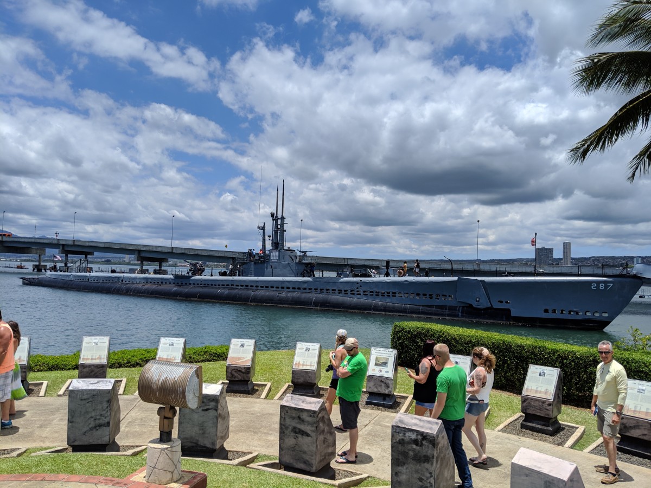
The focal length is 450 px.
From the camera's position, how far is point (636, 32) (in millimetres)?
10953

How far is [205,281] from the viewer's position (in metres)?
44.6

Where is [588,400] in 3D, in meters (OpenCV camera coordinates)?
(5.42, 3.24, 9.37)

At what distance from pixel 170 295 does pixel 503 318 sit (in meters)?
30.4

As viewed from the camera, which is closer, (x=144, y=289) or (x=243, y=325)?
(x=243, y=325)

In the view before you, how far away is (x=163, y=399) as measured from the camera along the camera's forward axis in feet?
14.6

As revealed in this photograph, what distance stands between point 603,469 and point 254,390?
6580 mm

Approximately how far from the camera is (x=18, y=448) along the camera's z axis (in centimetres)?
636

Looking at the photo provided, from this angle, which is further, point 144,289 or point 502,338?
point 144,289

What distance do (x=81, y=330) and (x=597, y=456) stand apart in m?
25.4

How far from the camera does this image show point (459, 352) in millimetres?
11695

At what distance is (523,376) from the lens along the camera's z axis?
1022cm

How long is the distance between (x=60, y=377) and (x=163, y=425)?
8006 millimetres

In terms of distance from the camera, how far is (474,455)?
6.70m

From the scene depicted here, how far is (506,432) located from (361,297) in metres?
28.3

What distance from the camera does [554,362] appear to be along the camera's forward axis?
31.9ft

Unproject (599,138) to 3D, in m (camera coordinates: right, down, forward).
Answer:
(6.96, -2.68, 11.52)

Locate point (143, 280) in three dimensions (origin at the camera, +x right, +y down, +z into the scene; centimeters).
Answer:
(-1989, 394, 4962)

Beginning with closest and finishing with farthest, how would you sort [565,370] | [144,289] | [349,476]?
[349,476], [565,370], [144,289]

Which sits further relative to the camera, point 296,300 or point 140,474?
point 296,300

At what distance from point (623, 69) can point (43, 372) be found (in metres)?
16.2

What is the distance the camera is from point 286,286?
3997 cm

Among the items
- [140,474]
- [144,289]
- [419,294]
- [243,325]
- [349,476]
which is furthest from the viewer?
[144,289]
